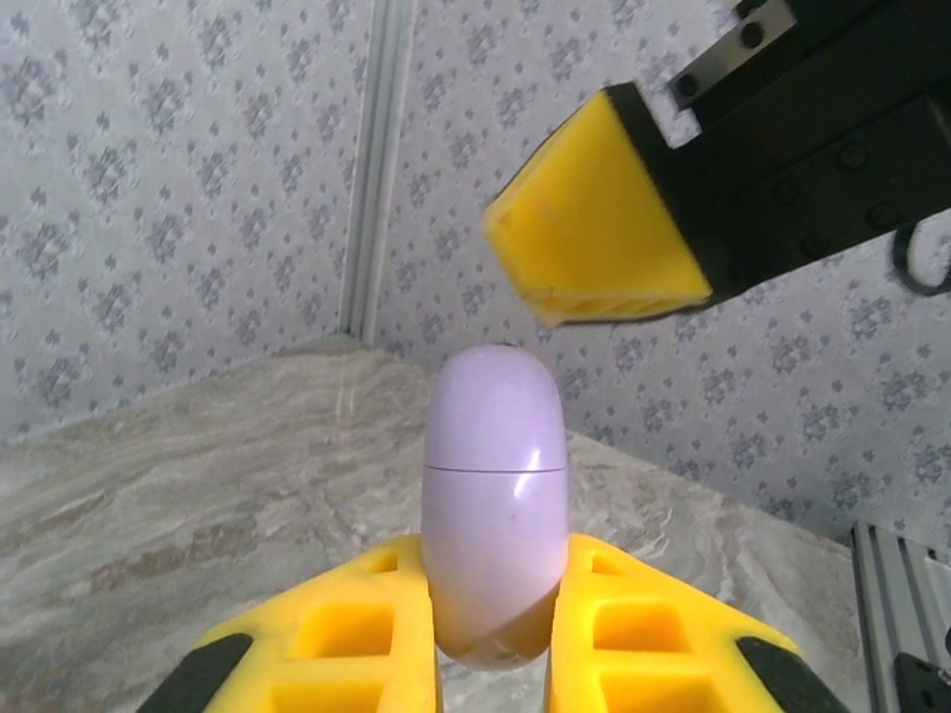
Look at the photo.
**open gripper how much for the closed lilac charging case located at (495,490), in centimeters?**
1.9 centimeters

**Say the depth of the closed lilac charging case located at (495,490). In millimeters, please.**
72 millimeters

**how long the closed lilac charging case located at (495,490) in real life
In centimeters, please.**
4.3 centimeters

